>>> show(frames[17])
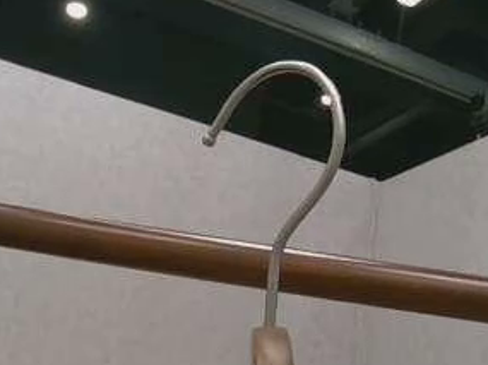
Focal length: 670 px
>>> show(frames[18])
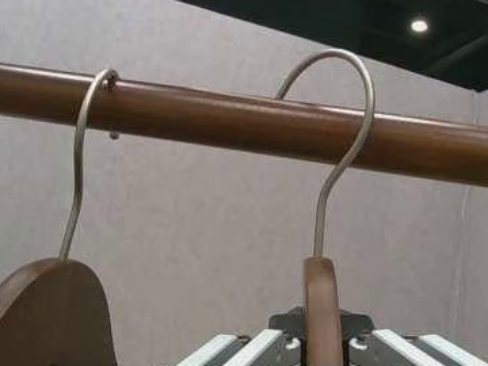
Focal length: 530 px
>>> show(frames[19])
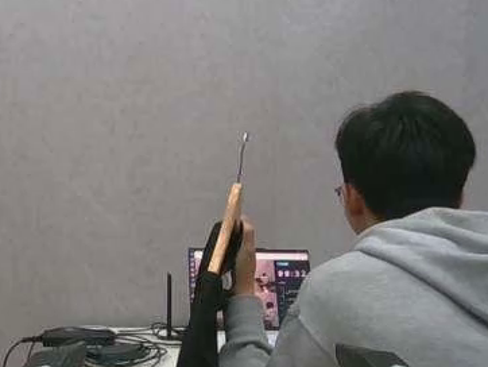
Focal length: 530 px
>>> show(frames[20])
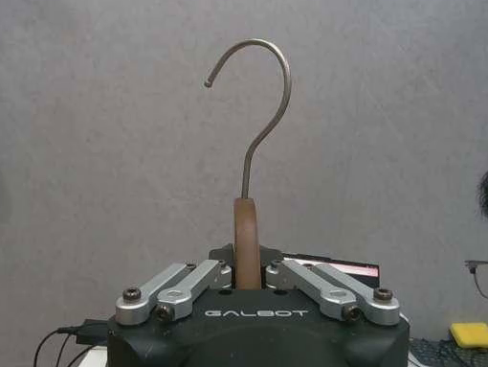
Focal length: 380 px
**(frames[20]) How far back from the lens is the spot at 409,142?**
It's 1.15 metres away.

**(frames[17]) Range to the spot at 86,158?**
I'd estimate 2.07 metres.

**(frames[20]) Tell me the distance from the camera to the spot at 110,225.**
It's 1.10 metres away.

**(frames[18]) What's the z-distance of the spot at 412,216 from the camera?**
It's roughly 1.96 metres from the lens.

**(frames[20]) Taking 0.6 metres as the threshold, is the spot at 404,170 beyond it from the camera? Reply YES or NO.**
YES

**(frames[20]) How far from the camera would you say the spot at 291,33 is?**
1.11 metres.

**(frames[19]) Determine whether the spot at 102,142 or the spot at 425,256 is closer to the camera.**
The spot at 425,256 is nearer the lens.

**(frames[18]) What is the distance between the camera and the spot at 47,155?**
Roughly 1.79 metres.

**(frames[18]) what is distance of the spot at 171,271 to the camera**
Around 1.83 metres.

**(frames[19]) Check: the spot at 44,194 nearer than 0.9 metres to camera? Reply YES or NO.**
NO

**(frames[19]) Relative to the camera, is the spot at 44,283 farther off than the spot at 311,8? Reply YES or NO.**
NO

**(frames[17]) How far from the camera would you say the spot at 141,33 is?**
I'd say 4.98 metres.

